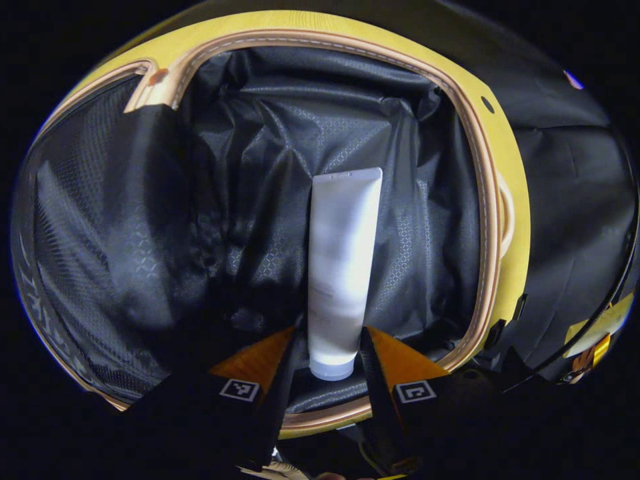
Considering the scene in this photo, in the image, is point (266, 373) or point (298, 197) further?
point (298, 197)

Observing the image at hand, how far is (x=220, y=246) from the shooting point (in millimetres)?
133

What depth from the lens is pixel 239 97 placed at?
0.118m

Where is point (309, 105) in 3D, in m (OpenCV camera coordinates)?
(-0.011, -0.119, 0.133)

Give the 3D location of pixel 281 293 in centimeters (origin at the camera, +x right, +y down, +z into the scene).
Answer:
(-2.8, 4.2, 14.3)

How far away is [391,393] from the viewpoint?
6.1 cm

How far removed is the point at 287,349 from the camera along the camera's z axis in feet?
0.355

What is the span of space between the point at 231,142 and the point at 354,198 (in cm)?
9.8

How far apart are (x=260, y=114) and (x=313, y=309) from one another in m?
0.162

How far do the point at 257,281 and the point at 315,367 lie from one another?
0.088 metres

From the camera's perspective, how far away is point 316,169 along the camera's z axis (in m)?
0.143

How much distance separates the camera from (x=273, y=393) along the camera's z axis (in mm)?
66

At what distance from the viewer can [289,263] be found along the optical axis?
0.141m

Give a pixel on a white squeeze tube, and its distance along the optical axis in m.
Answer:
[341,266], 0.118 m

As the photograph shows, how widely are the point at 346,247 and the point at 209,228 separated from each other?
92 mm

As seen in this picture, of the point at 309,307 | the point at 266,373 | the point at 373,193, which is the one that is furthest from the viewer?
the point at 309,307

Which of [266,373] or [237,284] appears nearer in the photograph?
[266,373]

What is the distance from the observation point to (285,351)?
0.105 metres

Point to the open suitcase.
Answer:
(484, 167)
